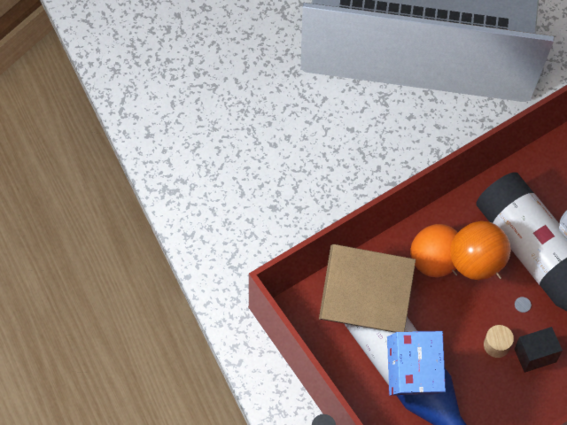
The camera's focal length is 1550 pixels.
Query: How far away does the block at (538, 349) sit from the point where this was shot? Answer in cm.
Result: It's about 213 centimetres away.
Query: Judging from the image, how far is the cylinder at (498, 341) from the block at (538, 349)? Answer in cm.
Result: It comes to 6 centimetres.
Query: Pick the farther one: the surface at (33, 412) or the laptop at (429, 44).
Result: The surface at (33, 412) is the more distant one.
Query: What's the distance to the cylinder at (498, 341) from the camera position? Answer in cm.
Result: About 215 centimetres from the camera.
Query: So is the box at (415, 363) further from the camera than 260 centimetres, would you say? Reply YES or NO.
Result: NO
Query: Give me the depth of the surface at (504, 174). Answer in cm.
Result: 230 centimetres, roughly.
